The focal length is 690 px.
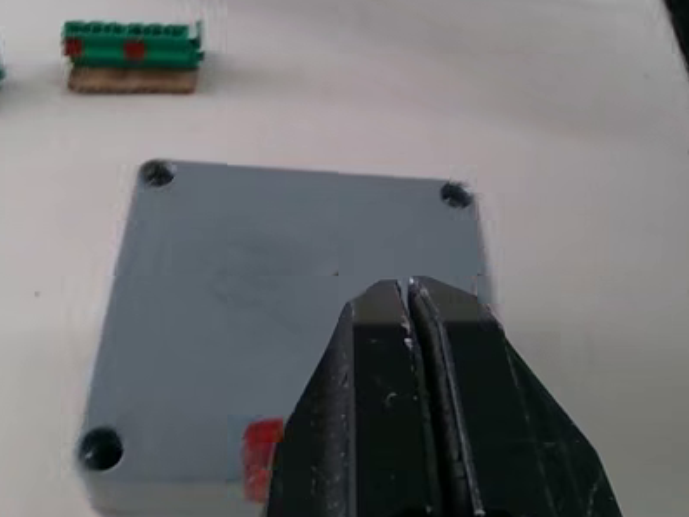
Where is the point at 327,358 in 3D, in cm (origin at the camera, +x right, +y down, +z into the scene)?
(-0.2, 1.1, 7.7)

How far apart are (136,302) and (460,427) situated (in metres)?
0.084

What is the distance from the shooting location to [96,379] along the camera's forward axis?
0.399ft

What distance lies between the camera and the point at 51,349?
0.177 m

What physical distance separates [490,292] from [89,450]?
0.257ft

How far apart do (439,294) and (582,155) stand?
0.185 meters

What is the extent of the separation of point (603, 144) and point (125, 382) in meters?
0.200

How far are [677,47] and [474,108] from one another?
11.4cm

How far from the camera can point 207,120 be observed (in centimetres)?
23.6

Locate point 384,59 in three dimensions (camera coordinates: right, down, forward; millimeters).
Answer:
(15, -77, 266)

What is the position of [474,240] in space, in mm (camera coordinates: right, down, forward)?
(27, -4, 144)

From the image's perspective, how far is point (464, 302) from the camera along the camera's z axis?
0.082 metres

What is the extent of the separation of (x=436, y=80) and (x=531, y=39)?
56 millimetres

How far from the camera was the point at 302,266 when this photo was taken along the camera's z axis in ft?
0.459

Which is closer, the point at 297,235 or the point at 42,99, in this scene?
the point at 297,235

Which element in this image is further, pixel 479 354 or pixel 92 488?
pixel 92 488

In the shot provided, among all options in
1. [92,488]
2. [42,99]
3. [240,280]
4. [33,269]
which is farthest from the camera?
[42,99]

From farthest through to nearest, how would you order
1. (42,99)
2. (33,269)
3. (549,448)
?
(42,99) → (33,269) → (549,448)

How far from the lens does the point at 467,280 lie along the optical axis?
0.433ft

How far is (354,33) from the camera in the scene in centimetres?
27.3

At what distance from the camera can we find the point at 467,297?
3.28 inches

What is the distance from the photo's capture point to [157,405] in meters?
0.120

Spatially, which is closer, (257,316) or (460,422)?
(460,422)
